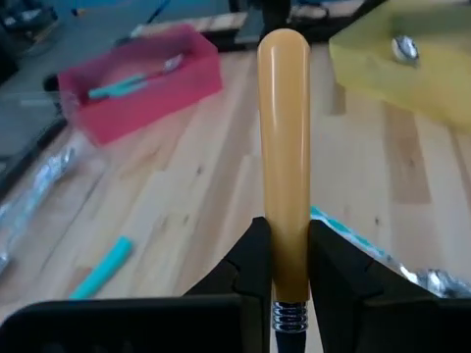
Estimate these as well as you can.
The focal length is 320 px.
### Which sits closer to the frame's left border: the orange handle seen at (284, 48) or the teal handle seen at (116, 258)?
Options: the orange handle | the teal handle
the teal handle

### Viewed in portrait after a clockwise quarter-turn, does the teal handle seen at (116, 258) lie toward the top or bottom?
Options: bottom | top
top

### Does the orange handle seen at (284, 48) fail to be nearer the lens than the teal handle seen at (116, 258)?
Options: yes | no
no

